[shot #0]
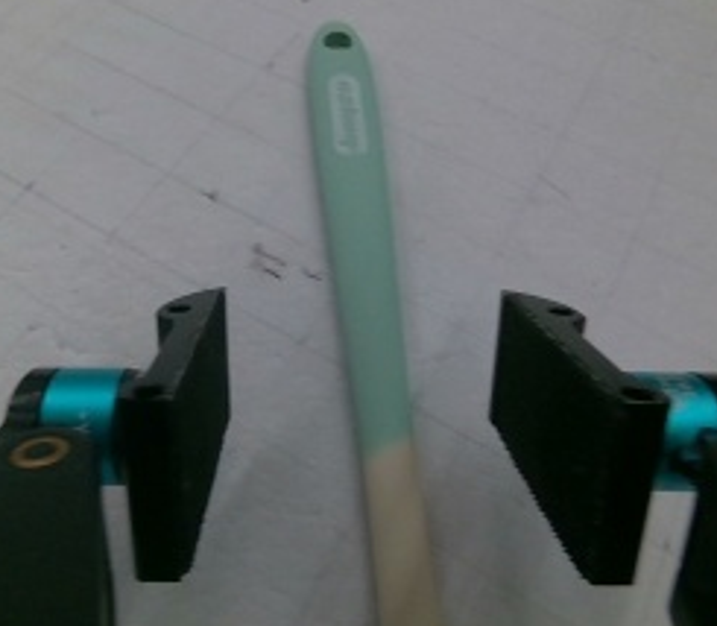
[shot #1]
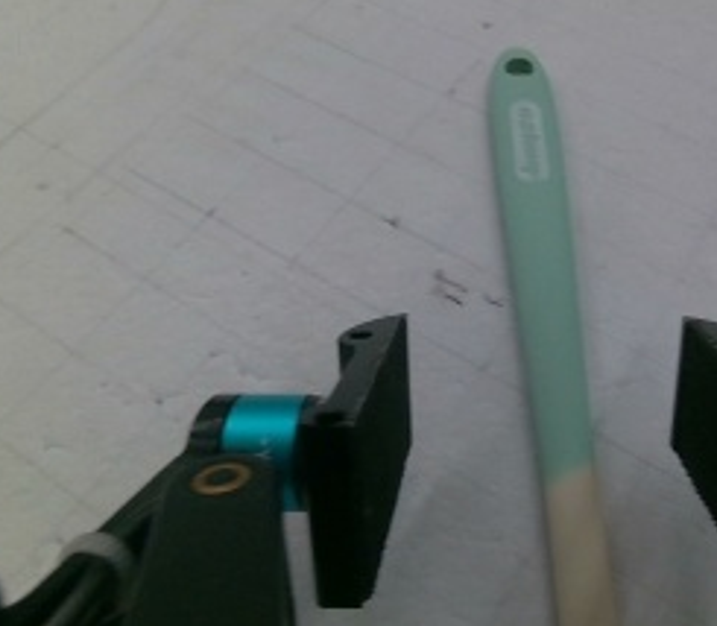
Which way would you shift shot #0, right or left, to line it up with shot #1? Right
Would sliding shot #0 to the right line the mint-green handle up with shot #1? Yes
